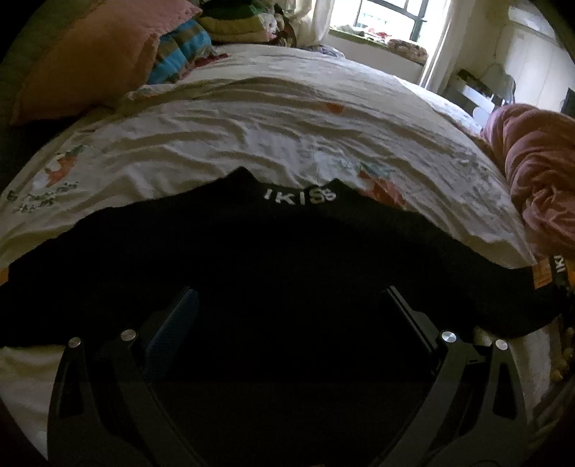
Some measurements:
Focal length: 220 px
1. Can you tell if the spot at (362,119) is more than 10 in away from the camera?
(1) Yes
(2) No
1
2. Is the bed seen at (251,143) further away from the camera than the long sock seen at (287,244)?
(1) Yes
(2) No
1
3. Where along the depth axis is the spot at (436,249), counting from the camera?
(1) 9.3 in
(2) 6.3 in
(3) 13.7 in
1
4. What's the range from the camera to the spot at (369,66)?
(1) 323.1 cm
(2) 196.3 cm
2
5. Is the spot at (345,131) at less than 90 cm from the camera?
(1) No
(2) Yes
2
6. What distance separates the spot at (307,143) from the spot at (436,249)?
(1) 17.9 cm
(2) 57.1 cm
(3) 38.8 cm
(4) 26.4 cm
4
